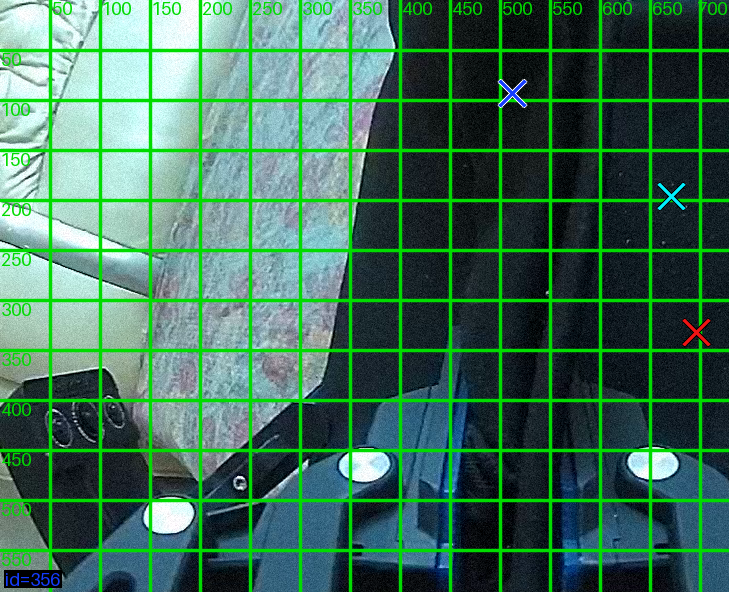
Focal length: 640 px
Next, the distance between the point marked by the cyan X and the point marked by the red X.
About 0.05m, straight-line.
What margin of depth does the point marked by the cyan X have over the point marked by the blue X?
Roughly 0.08m.
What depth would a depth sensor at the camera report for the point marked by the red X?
Depth: 0.17m.
